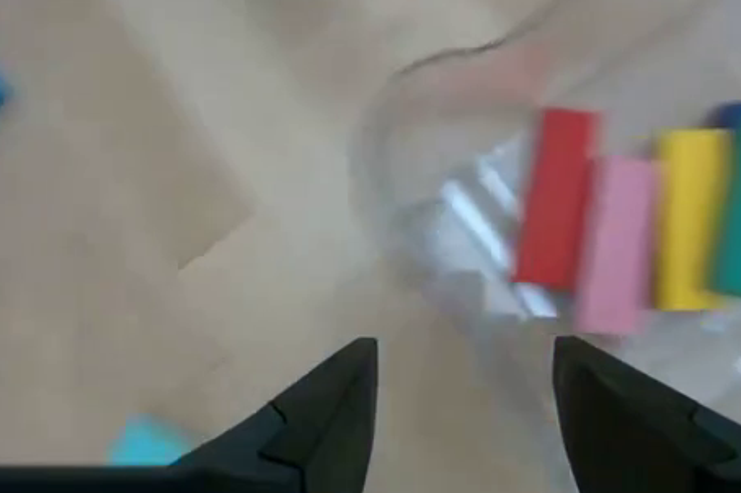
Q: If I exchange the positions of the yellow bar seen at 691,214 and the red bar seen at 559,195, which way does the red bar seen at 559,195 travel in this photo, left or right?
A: right
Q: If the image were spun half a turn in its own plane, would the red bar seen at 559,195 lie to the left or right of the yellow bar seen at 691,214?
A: right
